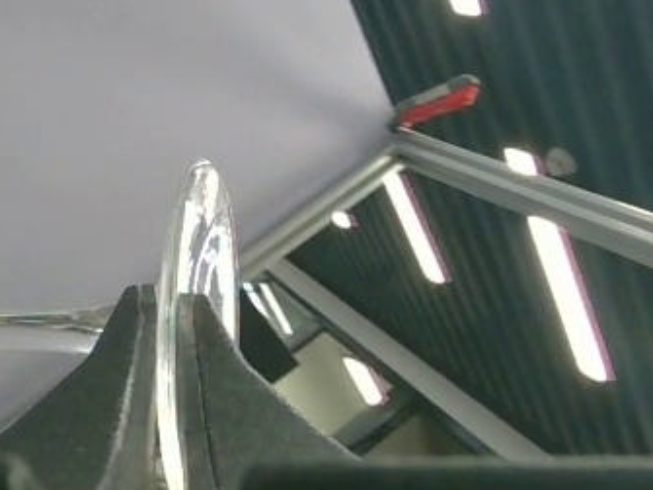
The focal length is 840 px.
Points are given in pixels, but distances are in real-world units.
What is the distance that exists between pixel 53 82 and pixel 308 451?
76.1 centimetres

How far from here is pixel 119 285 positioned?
0.882 m

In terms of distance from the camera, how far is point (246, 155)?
2.978 ft

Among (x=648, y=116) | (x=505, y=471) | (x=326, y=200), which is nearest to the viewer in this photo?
(x=505, y=471)

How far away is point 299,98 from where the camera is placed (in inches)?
36.14

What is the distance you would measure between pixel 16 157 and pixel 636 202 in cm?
232.1

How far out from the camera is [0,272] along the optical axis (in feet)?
2.648

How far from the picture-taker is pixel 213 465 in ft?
0.243

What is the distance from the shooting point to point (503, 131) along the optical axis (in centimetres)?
308.5

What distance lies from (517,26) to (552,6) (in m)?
0.187

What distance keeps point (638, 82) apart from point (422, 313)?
2.501 metres

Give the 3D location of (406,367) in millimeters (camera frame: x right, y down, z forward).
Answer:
(435, 709, 5078)

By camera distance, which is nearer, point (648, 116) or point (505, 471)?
point (505, 471)

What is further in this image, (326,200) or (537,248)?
(537,248)

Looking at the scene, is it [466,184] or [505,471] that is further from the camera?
[466,184]

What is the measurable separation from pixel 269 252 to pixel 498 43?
2.070 metres

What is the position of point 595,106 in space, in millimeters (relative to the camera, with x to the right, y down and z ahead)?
(781, -416, 2628)

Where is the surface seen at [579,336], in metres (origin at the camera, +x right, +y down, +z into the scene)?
(0.998, 0.363, 3.625)

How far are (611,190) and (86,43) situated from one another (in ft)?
7.631

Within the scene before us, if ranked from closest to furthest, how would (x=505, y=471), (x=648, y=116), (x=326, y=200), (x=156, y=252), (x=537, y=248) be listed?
(x=505, y=471)
(x=156, y=252)
(x=326, y=200)
(x=648, y=116)
(x=537, y=248)

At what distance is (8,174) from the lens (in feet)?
2.552

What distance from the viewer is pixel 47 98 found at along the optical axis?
0.773m

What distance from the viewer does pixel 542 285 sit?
3643 millimetres
